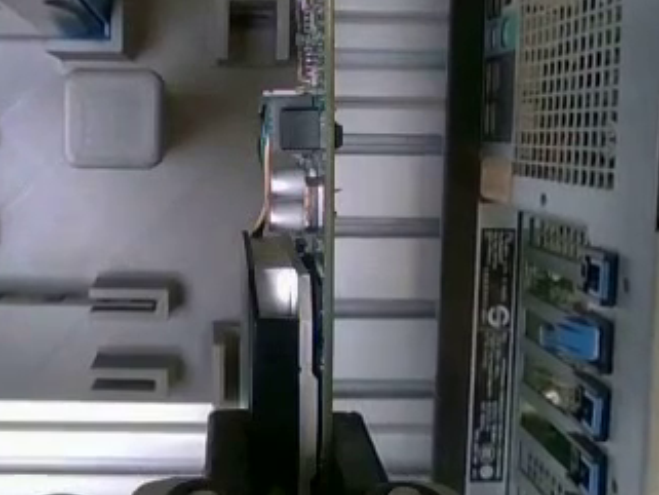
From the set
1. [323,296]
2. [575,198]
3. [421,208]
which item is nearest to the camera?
[323,296]

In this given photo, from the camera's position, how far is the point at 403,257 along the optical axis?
393 mm

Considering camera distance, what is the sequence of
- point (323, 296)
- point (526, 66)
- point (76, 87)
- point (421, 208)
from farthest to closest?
point (421, 208)
point (526, 66)
point (76, 87)
point (323, 296)

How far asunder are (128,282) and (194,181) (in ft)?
0.183

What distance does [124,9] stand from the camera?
0.324 metres

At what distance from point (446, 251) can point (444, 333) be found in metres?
0.038

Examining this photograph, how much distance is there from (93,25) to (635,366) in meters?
0.227

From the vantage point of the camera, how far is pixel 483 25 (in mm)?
362

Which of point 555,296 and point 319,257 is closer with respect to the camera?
point 319,257

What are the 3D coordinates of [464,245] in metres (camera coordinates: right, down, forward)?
(0.060, -0.002, 0.377)

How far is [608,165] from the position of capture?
0.254 meters

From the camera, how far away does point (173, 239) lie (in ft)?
1.219

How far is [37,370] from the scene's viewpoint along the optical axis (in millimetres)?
371

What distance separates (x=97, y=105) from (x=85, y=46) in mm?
113

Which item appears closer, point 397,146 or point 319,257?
point 319,257

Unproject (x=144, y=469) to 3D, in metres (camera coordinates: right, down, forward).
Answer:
(-0.089, 0.107, 0.391)

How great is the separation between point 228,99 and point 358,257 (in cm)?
9.6

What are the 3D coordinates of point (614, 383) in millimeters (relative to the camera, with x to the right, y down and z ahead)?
(83, 39, 252)

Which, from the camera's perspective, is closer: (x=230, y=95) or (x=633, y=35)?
(x=633, y=35)

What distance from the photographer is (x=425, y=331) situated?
400 millimetres

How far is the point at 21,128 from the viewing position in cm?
35.3

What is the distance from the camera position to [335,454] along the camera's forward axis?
14.9 centimetres

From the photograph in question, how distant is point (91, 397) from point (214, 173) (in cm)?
12.0
